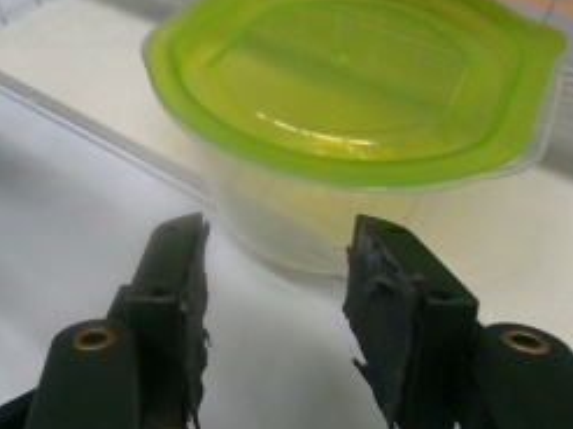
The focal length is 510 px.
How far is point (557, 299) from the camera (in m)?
0.159
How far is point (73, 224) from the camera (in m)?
0.203
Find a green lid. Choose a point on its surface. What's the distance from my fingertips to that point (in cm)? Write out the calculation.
Where the fingertips would meet: pixel (267, 274), depth ≈ 11.2 cm
Green lid: pixel (343, 45), depth ≈ 15.8 cm
Ahead = object depth - fingertip depth = 15.8 - 11.2 = 4.6 cm
Right of the fingertips ≈ 2.8 cm
Down from the fingertips ≈ -6.8 cm
Total distance = √(ahead² + right² + down²) = √(4.6² + 2.8² + (-6.8)²) = 8.7 cm
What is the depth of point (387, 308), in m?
0.082
